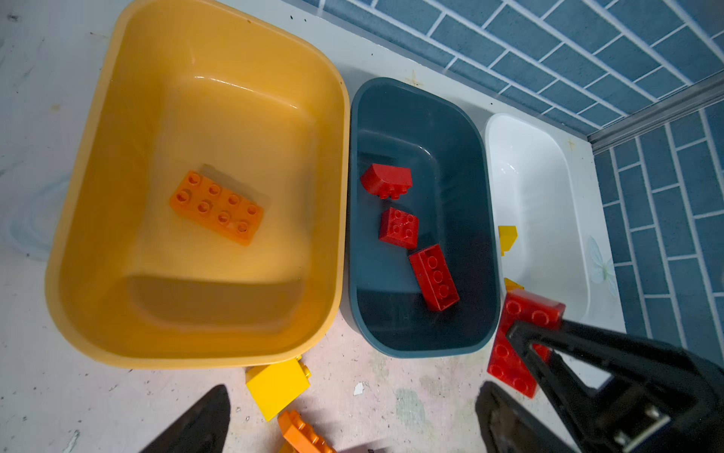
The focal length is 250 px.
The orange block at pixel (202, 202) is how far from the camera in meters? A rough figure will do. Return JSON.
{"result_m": 0.20}
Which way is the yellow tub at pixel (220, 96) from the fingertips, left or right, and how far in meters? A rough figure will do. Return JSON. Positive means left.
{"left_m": 0.12}
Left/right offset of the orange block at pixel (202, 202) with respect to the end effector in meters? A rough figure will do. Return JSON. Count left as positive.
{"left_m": 0.12}
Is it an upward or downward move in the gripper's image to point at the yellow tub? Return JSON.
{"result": "up"}
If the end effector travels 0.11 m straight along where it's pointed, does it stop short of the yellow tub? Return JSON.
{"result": true}
